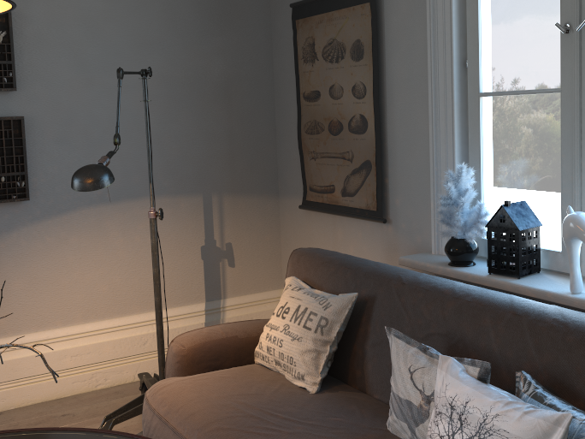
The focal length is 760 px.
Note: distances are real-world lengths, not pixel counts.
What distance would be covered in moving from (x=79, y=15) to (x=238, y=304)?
5.95 feet

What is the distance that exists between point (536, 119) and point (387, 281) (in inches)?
33.3

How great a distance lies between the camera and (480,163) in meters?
3.11

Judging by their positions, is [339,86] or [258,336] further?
[339,86]

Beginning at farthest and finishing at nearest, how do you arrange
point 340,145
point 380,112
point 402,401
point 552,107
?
point 340,145, point 380,112, point 552,107, point 402,401

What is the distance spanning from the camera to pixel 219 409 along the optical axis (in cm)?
257

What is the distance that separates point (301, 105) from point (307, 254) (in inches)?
47.3

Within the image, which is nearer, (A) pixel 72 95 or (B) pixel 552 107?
(B) pixel 552 107

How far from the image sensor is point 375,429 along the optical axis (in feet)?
7.76

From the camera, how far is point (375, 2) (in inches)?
137

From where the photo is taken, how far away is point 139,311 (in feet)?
13.7

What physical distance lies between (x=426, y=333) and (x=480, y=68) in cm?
119

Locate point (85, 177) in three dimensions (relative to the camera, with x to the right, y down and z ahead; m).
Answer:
(-0.71, -0.14, 2.62)

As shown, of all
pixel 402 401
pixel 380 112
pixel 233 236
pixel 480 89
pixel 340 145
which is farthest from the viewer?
pixel 233 236

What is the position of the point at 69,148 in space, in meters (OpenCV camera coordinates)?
(-1.14, -0.36, 3.91)

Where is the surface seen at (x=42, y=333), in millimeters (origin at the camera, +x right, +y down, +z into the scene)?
(-1273, 578, 3926)

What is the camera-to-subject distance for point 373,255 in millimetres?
3775

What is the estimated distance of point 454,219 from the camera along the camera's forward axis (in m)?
3.08

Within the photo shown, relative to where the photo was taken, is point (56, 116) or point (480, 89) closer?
point (480, 89)

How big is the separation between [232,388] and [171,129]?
1.86 metres

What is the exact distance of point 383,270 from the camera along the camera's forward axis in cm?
279

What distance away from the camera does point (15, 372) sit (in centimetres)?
385

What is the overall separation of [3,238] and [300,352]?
1.83 metres
